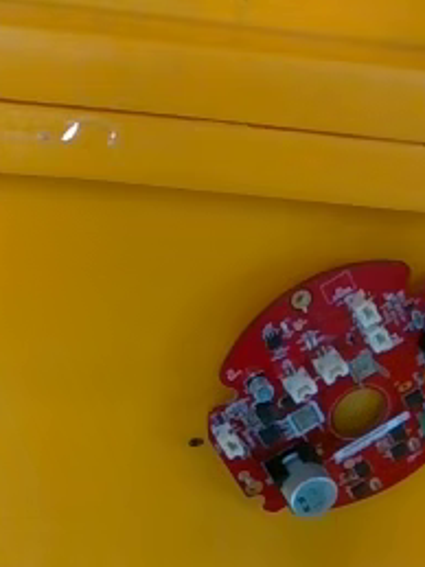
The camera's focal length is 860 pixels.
* **the surface at (66, 86) or the round red circuit board at (349, 390) farther away:** The round red circuit board at (349, 390).
* **distance camera to the surface at (366, 252):** 11.0 in.
* **camera range to the surface at (250, 364):** 10.5 in.
* **viewer distance to the surface at (401, 430):** 11.7 in.
